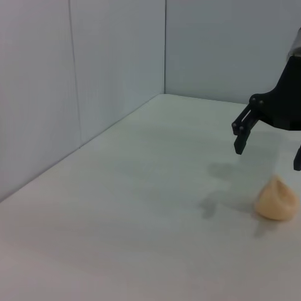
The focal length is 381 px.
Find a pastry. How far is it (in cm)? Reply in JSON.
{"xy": [276, 199], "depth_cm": 47.4}
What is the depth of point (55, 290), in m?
0.382
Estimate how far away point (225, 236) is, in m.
0.472
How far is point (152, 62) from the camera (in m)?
0.871
